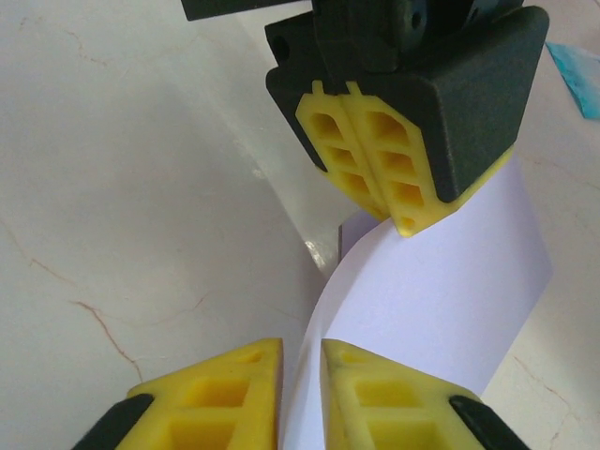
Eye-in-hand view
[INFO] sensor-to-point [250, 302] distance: 6 in.
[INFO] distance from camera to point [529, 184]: 10 in.
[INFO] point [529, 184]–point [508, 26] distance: 8 in.
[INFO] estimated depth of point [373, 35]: 3 in.
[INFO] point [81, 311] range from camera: 5 in.
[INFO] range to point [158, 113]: 6 in.
